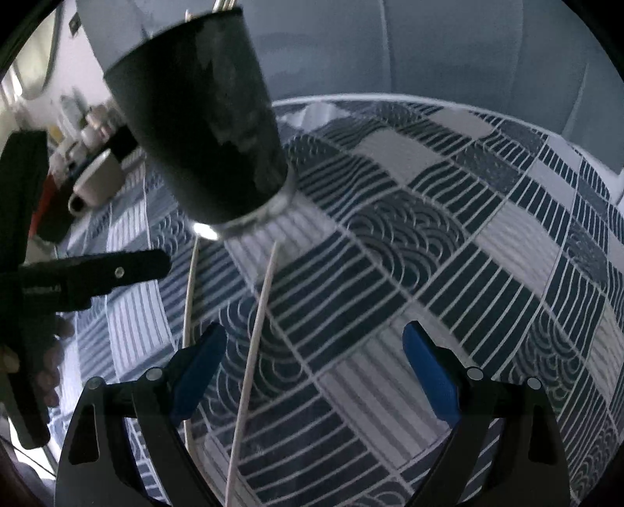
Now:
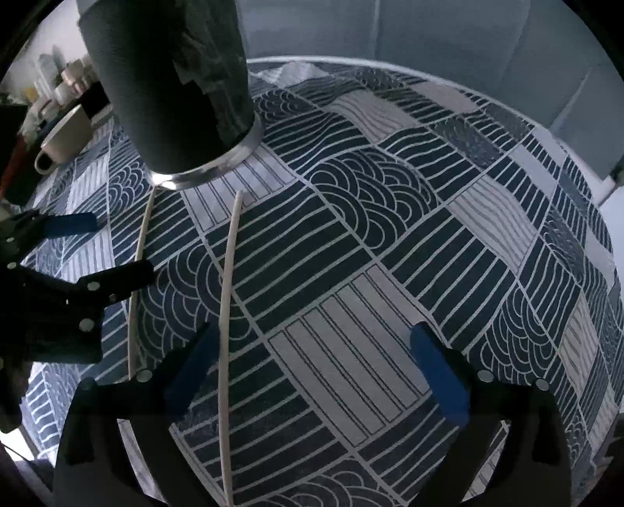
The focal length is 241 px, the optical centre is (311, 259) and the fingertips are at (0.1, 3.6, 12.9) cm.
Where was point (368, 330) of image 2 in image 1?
[406, 366]
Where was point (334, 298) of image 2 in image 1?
[375, 339]
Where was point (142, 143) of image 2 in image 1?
[182, 196]
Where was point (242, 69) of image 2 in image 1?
[272, 123]
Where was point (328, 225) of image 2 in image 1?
[367, 272]
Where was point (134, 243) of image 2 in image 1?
[183, 292]
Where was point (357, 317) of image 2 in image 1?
[396, 356]
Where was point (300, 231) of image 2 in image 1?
[341, 279]
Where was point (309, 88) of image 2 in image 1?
[334, 131]
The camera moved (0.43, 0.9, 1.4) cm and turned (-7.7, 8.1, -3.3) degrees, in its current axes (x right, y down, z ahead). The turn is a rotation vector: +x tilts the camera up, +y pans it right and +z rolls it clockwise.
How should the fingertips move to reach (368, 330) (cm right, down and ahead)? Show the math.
In image 1: (406, 366)
Lens distortion: too large to triangulate
Depth by eye ≈ 11.5 cm
Right of the camera ≈ 2.9 cm
Down from the camera ≈ 3.6 cm
From the fingertips = (right, down, depth) - fingertips = (2.9, 3.6, 11.5) - (0.1, 3.6, 12.9) = (2.8, 0.0, -1.4) cm
Would closing now pinch that exact spot? maybe
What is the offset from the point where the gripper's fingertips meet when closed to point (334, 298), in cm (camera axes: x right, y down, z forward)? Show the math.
In image 1: (375, 339)
Lens distortion: small
Corrected for the turn = (375, 339) rotated by (7.7, -8.1, 3.3) degrees = (335, 305)
Parallax in y = 305 - 298 = 7 px, too small to triangulate
Depth by eye ≈ 12.3 cm
Right of the camera = (x - centre x) · depth / focal length = (334 - 311) · 12.3 / 241 = 1.2 cm
Down from the camera = (y - centre y) · depth / focal length = (298 - 259) · 12.3 / 241 = 2.0 cm
From the fingertips = (right, down, depth) - fingertips = (1.2, 2.0, 12.3) - (0.1, 3.6, 12.9) = (1.1, -1.6, -0.6) cm
Would closing now pinch that exact spot? maybe
